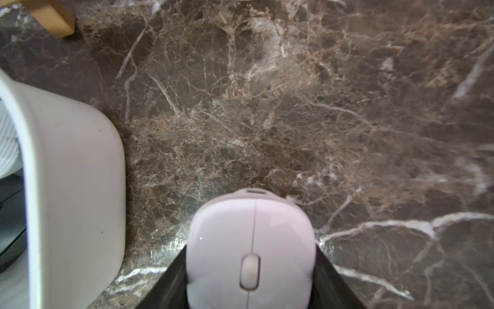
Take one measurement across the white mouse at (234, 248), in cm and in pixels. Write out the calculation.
Actual size ≈ 5.5 cm
Edges: (186, 248), (315, 248)
Size in the image = 315 − 186 = 129 px
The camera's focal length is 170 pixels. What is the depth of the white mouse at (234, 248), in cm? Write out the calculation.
Distance from the camera = focal length × actual size ÷ size in the image = 170 × 5.5 ÷ 129 = 7.2 cm
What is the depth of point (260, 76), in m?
0.12
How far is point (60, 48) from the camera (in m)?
0.15
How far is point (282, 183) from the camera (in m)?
0.13
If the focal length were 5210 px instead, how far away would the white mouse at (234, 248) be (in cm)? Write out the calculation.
Distance from the camera = focal length × actual size ÷ size in the image = 5210 × 5.5 ÷ 129 = 222.1 cm
